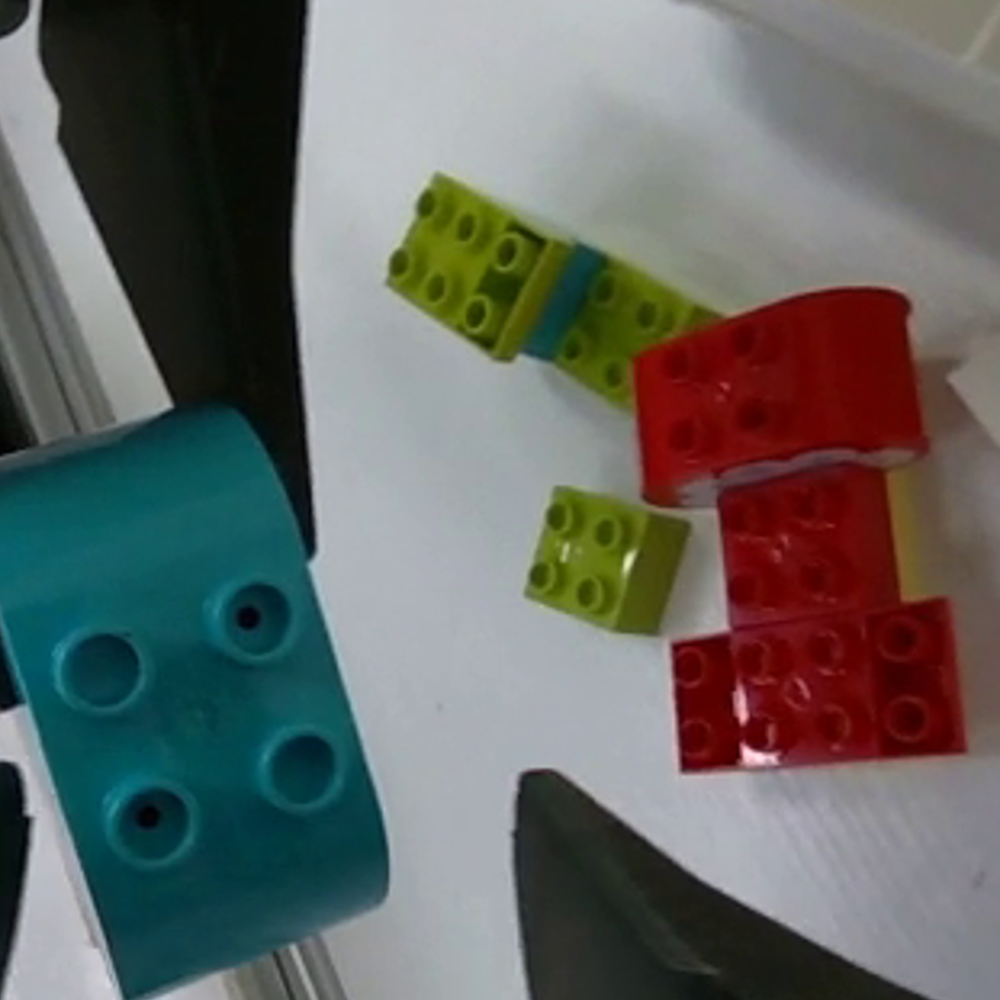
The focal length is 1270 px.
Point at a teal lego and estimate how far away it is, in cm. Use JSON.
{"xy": [175, 699], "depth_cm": 12.6}
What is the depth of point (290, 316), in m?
0.136
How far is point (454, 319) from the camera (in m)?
0.313
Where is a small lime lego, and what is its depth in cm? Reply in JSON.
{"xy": [606, 551], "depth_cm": 31.8}
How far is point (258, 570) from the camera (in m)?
0.128
